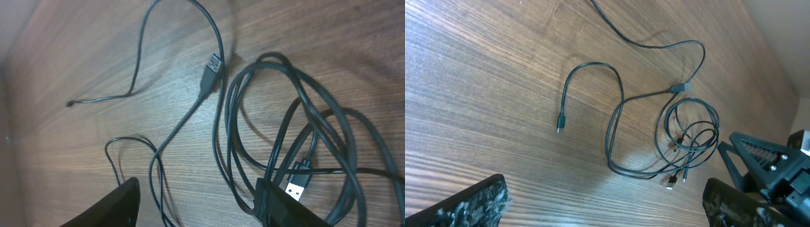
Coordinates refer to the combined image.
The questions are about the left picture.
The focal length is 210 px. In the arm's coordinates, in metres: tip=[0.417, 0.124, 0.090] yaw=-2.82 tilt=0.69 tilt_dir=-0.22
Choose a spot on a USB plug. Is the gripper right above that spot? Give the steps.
USB plug: at (295, 189)
Spot straight below the gripper: (268, 144)
Error right in the picture: about 0.025 m
Error up in the picture: about -0.029 m
Picture right, in the arm's axes = (cos(yaw), sin(yaw)) = (cos(-2.82), sin(-2.82)) = (-0.949, -0.316)
Picture up, in the arm's axes = (-sin(yaw), cos(yaw)) = (0.316, -0.949)
Move = error right * picture right + error up * picture up = 0.025 * (-0.949, -0.316) + (-0.029) * (0.316, -0.949) = (-0.033, 0.020) m
Goal = tip + move = (0.417, 0.124) + (-0.033, 0.020) = (0.384, 0.144) m
Length of the move = sqrt((-0.033)^2 + 0.020^2) = 0.039 m
Lined up (within 0.02 m)? 0.039 >= 0.02, so no
